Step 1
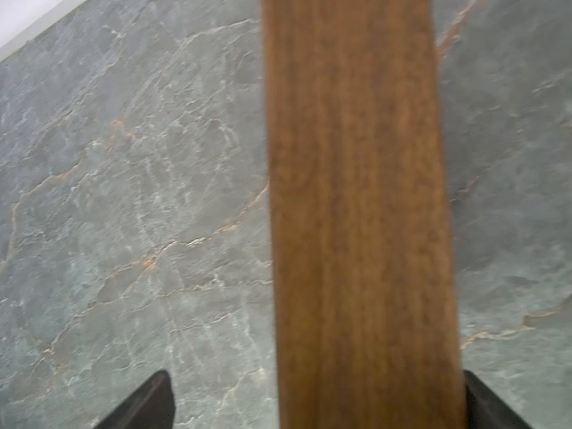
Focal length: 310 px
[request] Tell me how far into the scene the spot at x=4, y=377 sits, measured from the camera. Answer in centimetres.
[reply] 29.2 centimetres
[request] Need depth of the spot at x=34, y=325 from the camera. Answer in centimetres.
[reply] 27.7 centimetres
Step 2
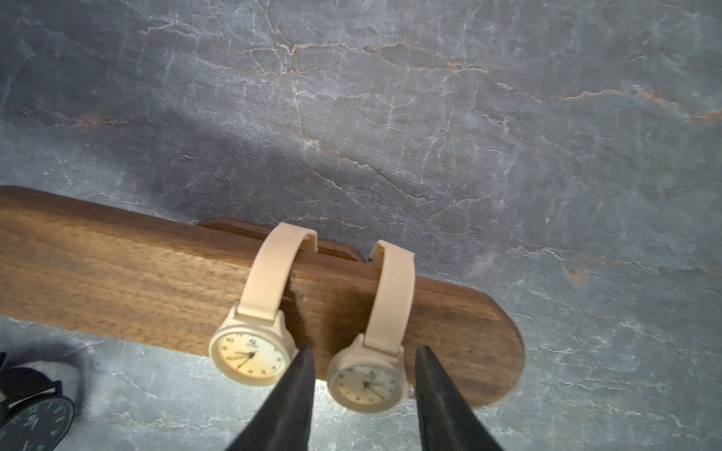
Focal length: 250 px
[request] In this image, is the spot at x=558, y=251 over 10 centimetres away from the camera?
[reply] yes
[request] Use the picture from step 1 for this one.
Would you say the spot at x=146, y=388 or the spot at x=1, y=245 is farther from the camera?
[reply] the spot at x=1, y=245
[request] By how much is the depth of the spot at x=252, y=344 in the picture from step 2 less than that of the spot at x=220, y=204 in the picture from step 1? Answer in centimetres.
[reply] 10.5 centimetres
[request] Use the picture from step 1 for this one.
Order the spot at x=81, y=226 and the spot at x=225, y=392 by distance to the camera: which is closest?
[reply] the spot at x=225, y=392
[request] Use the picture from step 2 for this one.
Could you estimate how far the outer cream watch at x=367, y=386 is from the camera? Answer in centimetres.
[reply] 10.1 centimetres
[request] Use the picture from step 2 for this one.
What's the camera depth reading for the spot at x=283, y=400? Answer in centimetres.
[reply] 7.0 centimetres
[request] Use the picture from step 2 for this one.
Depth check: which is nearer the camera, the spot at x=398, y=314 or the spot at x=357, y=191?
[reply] the spot at x=398, y=314
